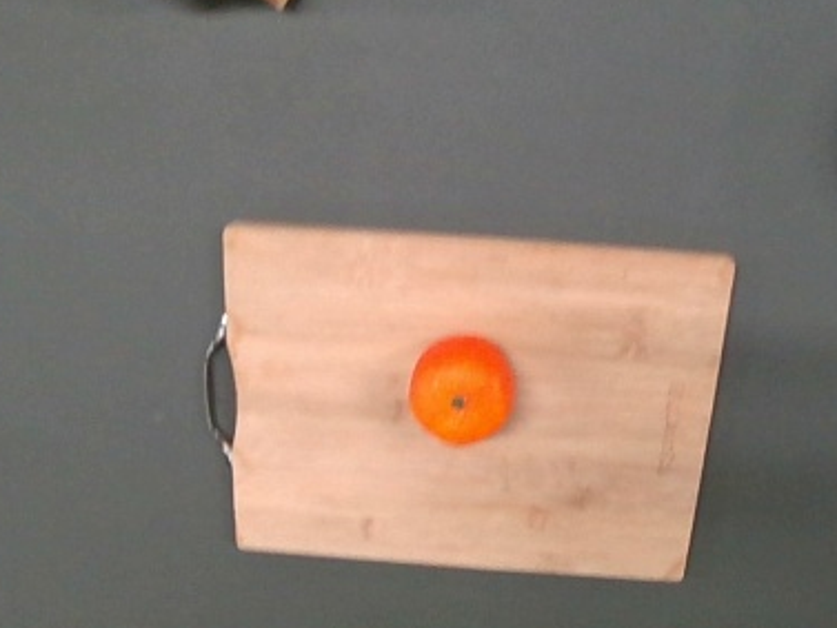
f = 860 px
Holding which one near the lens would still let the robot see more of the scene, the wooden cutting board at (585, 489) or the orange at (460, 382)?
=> The orange
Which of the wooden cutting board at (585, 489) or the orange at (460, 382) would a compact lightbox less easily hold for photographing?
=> The wooden cutting board
